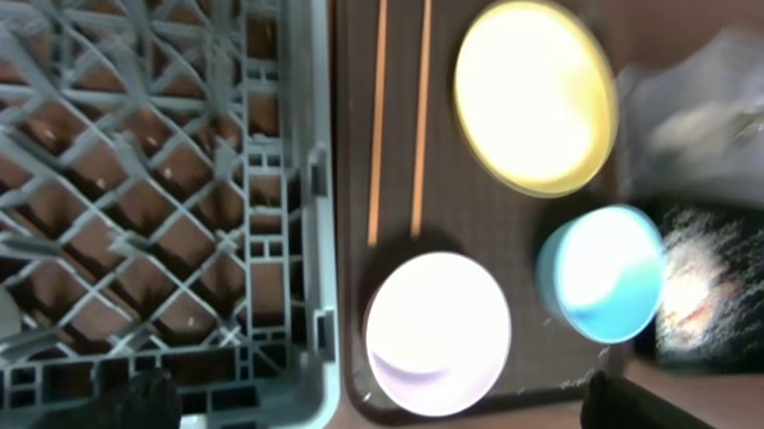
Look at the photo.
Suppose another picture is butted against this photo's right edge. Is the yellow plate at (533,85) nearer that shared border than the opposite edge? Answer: Yes.
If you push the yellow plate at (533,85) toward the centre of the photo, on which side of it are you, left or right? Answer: Right.
